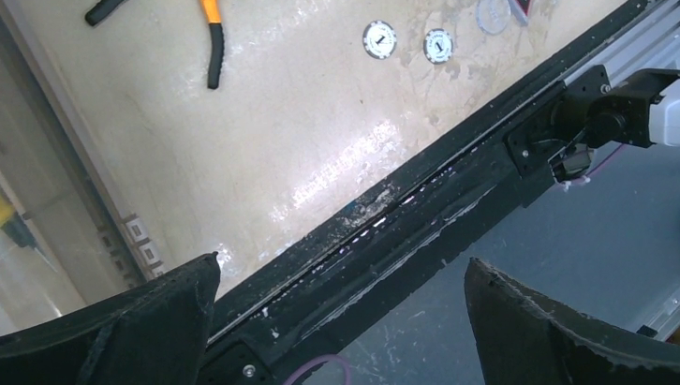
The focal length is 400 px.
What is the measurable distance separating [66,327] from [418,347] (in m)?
0.52

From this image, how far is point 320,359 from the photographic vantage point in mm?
443

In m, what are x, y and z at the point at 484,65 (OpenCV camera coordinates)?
(0.185, -0.162, 0.502)

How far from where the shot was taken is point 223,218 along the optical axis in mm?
428

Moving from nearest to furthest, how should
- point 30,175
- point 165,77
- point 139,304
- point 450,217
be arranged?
1. point 139,304
2. point 30,175
3. point 165,77
4. point 450,217

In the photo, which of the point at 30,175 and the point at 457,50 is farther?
the point at 457,50

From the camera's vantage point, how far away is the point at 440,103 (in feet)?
1.61

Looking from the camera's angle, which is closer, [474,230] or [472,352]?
[474,230]

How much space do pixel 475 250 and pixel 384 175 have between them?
6.93 inches

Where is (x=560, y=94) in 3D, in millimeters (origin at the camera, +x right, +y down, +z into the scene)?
(308, -137, 541)

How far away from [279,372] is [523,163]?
1.362ft

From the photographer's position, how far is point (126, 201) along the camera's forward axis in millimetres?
394

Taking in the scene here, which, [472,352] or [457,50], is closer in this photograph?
[457,50]

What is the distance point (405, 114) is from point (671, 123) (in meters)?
0.28

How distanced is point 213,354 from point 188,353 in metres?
0.37

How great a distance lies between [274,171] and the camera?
437mm

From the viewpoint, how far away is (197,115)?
40.1cm

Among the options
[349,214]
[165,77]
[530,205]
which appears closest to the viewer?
[165,77]

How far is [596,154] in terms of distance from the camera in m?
0.59

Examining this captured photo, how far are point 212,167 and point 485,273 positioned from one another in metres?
0.34

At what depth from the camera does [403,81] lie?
0.47 meters

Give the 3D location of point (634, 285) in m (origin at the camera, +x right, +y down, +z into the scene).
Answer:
(0.528, 0.166, 0.681)

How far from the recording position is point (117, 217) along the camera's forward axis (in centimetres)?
29.0
